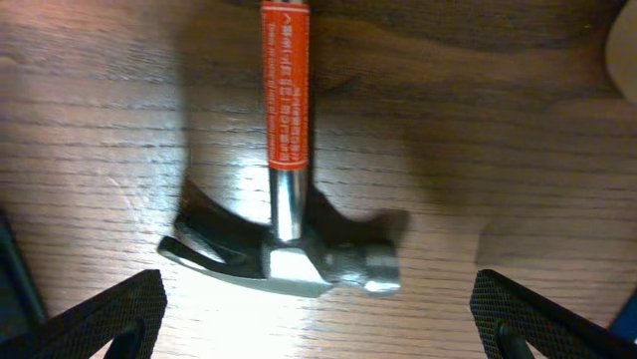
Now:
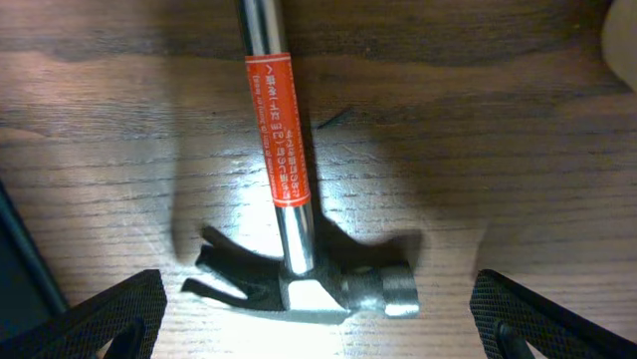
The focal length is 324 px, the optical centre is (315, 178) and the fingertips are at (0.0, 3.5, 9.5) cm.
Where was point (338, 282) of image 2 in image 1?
[322, 254]
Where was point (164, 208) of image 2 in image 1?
[147, 161]
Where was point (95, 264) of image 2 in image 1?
[59, 215]
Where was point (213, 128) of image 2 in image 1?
[212, 79]
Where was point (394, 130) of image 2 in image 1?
[398, 106]
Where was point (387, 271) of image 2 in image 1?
[372, 249]
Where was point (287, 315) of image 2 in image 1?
[264, 283]
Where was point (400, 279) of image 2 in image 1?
[383, 258]
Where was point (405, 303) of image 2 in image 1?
[386, 281]
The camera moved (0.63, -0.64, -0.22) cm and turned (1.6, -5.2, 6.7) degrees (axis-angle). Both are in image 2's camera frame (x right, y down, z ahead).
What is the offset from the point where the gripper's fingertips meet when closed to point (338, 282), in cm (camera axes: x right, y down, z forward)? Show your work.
In image 1: (322, 254)
Lens distortion: small
Without the rotation = (322, 254) rotated by (-1.6, 5.2, -6.7) degrees = (361, 261)
Shift in x = 361 − 338 = 23 px
Pixels from centre = 361 − 315 = 46 px
Depth = (focal length × move right − pixels from centre × move ahead) / shift = (324 × 0.63 − 46 × (-0.22)) / 23 = (204.12 − (-10.12)) / 23 = 214.24 / 23 = 9.3 cm
Right of the camera = (x − centre x) × depth / focal length = (338 − 315) × 9.3 / 324 = 0.7 cm
Down from the camera = (y − centre y) × depth / focal length = (282 − 178) × 9.3 / 324 = 3.0 cm
From the fingertips = (right, down, depth) − fingertips = (0.7, 3.0, 9.3) − (0.0, 3.5, 9.5) = (0.7, -0.5, -0.2) cm
Between the fingers? yes
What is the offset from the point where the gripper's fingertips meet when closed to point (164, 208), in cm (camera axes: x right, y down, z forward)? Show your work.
In image 1: (147, 161)
Lens distortion: small
Without the rotation = (147, 161) rotated by (-1.6, 5.2, -6.7) degrees = (182, 188)
Shift in y = 188 − 208 = -20 px
Pixels from centre = 188 − 178 = 10 px
Depth = (focal length × move down − pixels from centre × move ahead) / shift = (324 × (-0.64) − 10 × (-0.22)) / (-20) = (-207.36 − (-2.2)) / (-20) = -205.16 / (-20) = 10.3 cm
Right of the camera = (x − centre x) × depth / focal length = (164 − 315) × 10.3 / 324 = -4.8 cm
Down from the camera = (y − centre y) × depth / focal length = (208 − 178) × 10.3 / 324 = 1.0 cm
From the fingertips = (right, down, depth) − fingertips = (-4.8, 1.0, 10.3) − (0.0, 3.5, 9.5) = (-4.8, -2.5, 0.8) cm
Between the fingers? no
